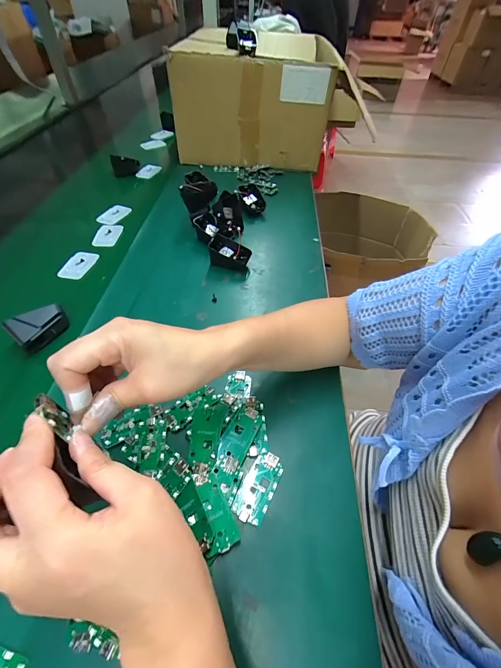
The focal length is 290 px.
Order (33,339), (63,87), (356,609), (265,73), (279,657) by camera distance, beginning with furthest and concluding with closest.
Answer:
(63,87)
(265,73)
(33,339)
(356,609)
(279,657)

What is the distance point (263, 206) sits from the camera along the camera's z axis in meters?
0.611

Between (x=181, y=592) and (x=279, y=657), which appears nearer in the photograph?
(x=181, y=592)

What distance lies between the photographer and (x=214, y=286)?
468 mm

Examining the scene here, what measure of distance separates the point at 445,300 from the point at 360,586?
0.844 feet

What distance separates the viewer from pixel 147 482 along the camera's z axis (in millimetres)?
165

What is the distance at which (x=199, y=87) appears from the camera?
2.098ft

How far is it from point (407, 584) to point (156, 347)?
24.9 centimetres

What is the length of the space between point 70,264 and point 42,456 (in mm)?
457

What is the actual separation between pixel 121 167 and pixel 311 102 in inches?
18.52

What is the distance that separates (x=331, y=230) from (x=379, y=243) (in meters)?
0.206

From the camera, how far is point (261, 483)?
28.7 cm

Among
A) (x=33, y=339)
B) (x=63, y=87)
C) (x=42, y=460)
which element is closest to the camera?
(x=42, y=460)

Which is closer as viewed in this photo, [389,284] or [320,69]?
[389,284]

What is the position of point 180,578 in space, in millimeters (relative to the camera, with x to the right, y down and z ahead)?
(-34, 118, 142)

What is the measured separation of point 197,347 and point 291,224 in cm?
51.6

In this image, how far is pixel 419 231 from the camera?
1.126 m

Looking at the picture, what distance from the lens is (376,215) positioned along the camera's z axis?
3.671 feet

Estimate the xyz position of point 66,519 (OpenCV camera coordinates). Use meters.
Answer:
(-0.079, 0.080, 0.127)

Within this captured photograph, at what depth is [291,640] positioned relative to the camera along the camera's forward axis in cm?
23.3

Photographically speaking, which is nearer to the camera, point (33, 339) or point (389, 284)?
point (389, 284)

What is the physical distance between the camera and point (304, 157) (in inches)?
36.14

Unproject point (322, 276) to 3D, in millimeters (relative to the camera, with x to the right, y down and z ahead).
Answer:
(124, -99, 506)
